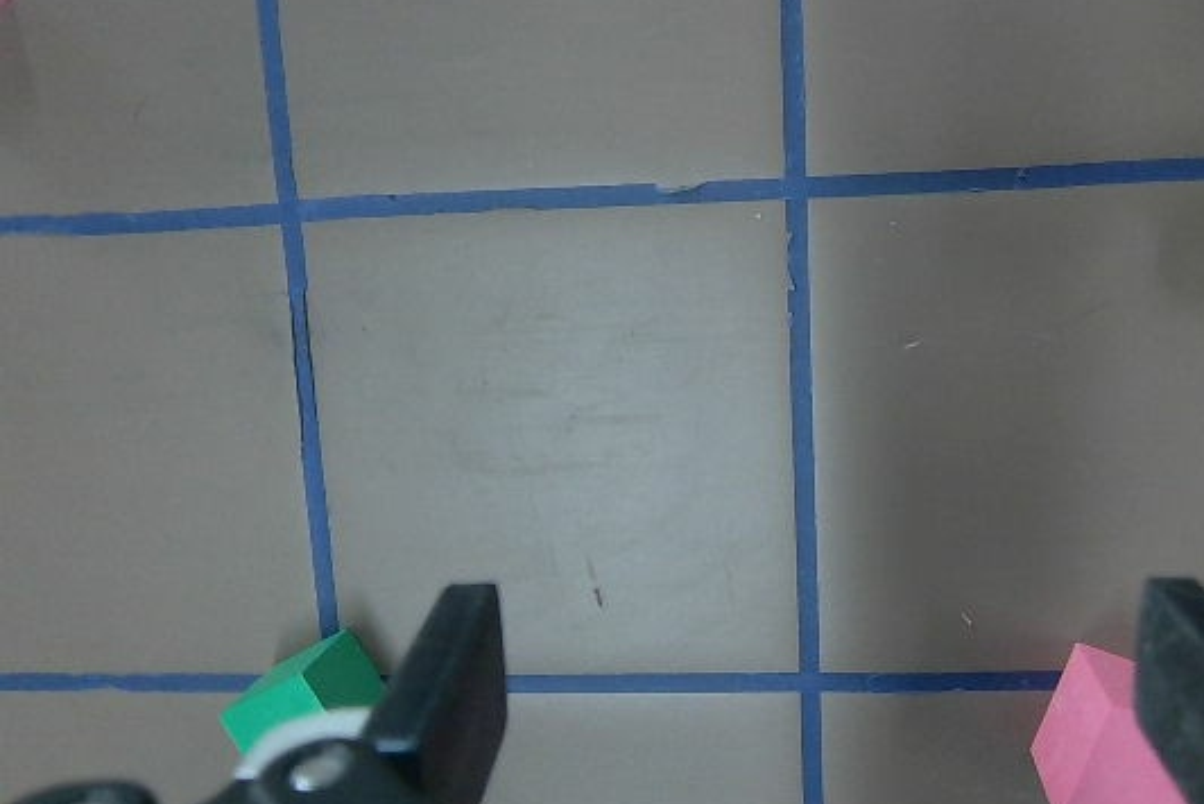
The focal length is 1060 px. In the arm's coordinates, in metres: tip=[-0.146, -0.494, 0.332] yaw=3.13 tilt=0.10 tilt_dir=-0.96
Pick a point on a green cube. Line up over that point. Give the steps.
Green cube: pixel (333, 676)
Spot straight below the gripper: (827, 339)
Offset right in the picture ≈ -0.236 m
Offset up in the picture ≈ -0.158 m
Picture right, in the arm's axes = (cos(yaw), sin(yaw)) = (cos(3.13), sin(3.13)) = (-1.000, 0.012)
Picture up, in the arm's axes = (-sin(yaw), cos(yaw)) = (-0.012, -1.000)
Move = offset right × picture right + offset up × picture up = -0.236 × (-1.000, 0.012) + (-0.158) × (-0.012, -1.000) = (0.238, 0.155) m
New position = tip + move = (-0.146, -0.494) + (0.238, 0.155) = (0.092, -0.339) m
Length of the move = √(0.238² + 0.155²) = 0.284 m
Lined up before the move (within 0.02 m)? 0.284 ≥ 0.02, so no
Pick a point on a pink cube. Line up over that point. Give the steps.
Pink cube: pixel (1110, 784)
Spot straight below the gripper: (827, 339)
Offset right in the picture ≈ 0.118 m
Offset up in the picture ≈ -0.184 m
Picture right, in the arm's axes = (cos(yaw), sin(yaw)) = (cos(3.13), sin(3.13)) = (-1.000, 0.012)
Picture up, in the arm's axes = (-sin(yaw), cos(yaw)) = (-0.012, -1.000)
Move = offset right × picture right + offset up × picture up = 0.118 × (-1.000, 0.012) + (-0.184) × (-0.012, -1.000) = (-0.116, 0.185) m
New position = tip + move = (-0.146, -0.494) + (-0.116, 0.185) = (-0.262, -0.309) m
Length of the move = √((-0.116)² + 0.185²) = 0.218 m
Lined up before the move (within 0.02 m)? 0.218 ≥ 0.02, so no
